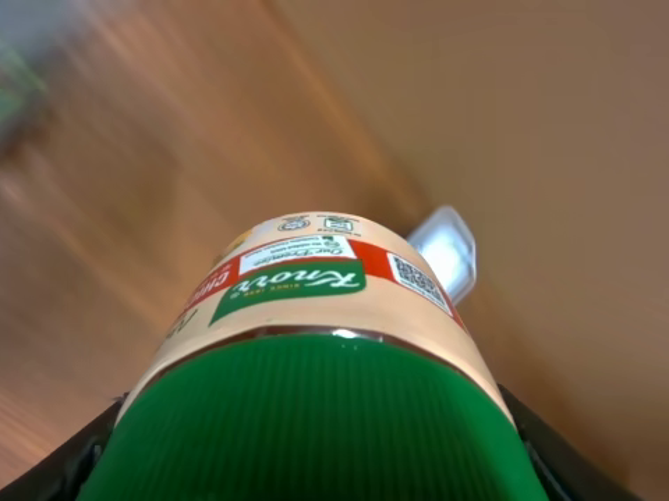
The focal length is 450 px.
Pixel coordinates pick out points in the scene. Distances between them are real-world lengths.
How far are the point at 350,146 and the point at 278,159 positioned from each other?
4.73 inches

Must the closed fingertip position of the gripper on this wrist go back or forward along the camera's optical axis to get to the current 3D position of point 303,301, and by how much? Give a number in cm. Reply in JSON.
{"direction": "back", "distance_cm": 2.1}

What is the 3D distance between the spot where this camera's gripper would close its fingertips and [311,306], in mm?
34

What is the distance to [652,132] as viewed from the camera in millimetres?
438

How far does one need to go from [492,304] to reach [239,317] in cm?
75.5

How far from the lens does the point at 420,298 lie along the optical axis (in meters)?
0.084

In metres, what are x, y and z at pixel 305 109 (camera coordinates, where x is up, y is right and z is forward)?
(0.185, -0.038, 0.592)

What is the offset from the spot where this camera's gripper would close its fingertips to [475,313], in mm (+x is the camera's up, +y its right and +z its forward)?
(-69, 233, 647)

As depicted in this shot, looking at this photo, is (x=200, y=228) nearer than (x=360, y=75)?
Yes

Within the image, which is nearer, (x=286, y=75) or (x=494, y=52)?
(x=494, y=52)

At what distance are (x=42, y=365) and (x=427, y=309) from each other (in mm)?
421

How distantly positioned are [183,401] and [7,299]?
0.412 m

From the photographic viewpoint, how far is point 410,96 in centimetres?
56.0

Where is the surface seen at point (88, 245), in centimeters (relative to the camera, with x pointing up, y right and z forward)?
(0.5, -23.4, 42.1)

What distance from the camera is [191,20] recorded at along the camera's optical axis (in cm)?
51.3

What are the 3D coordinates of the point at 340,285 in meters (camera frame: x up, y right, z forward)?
(-0.006, 0.001, 0.079)

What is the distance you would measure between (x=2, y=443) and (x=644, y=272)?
70.2cm

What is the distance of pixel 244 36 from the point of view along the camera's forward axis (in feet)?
1.807

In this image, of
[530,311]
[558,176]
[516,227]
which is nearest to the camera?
[558,176]

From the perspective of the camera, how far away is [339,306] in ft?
0.239

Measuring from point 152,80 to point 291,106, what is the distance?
174mm

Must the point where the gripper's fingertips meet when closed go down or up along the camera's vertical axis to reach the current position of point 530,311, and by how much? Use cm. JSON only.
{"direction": "down", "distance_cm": 6.5}

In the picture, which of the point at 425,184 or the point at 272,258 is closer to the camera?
the point at 272,258

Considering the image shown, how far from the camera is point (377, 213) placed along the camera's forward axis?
64.2cm

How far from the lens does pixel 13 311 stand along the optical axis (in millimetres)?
380

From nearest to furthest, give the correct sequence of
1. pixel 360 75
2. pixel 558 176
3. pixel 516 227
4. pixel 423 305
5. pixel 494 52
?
pixel 423 305 → pixel 494 52 → pixel 558 176 → pixel 360 75 → pixel 516 227

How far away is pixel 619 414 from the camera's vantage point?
0.826m
